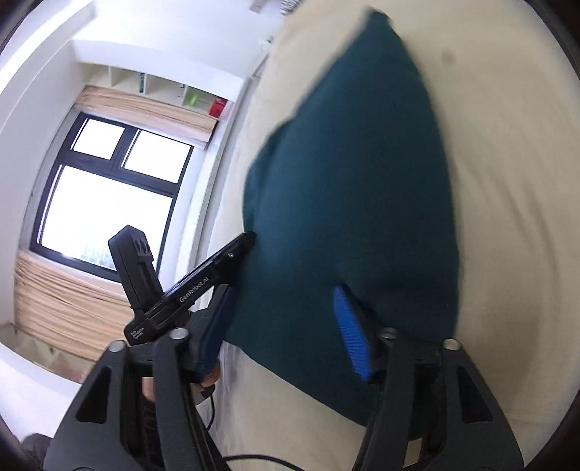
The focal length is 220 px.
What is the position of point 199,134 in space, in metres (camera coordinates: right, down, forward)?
(-0.871, -1.030, 2.065)

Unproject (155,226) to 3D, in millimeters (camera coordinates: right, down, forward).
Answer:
(-1306, -68, 2041)

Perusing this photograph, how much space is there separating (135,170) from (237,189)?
7.019 feet

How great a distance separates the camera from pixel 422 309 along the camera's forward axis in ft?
0.300

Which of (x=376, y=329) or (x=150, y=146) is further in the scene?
(x=150, y=146)

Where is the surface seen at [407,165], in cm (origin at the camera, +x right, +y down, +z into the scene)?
(7.4, -4.0, 11.5)

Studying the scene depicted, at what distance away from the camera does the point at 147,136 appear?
6.552 feet

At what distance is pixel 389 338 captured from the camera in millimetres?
71

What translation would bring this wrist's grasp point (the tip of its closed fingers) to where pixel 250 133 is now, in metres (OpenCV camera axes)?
(-0.081, -0.283, 0.383)

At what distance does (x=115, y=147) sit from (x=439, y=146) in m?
2.709

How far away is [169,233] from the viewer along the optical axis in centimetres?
206.9

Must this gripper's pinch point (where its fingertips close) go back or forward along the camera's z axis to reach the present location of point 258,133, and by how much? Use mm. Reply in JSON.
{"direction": "forward", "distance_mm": 320}

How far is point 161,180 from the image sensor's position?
208.4cm

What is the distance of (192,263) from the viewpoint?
1296 mm

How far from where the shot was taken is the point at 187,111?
6.401 ft

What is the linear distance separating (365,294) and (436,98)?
150 mm

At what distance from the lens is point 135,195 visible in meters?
1.939

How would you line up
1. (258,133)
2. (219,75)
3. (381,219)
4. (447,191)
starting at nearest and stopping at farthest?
(447,191) → (381,219) → (258,133) → (219,75)

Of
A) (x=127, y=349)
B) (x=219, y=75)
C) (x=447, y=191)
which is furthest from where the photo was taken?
(x=219, y=75)

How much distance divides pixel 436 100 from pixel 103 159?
2696mm

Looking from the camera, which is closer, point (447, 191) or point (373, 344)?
point (373, 344)

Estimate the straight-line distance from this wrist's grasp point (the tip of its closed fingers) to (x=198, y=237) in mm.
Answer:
1300

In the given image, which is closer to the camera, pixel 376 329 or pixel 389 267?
pixel 376 329

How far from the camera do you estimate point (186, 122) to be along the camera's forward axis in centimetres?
198.0

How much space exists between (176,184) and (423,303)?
2.453 m

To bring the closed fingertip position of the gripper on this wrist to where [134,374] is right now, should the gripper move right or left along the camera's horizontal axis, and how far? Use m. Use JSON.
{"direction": "left", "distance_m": 0.057}

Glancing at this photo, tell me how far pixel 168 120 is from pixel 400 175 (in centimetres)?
245.9
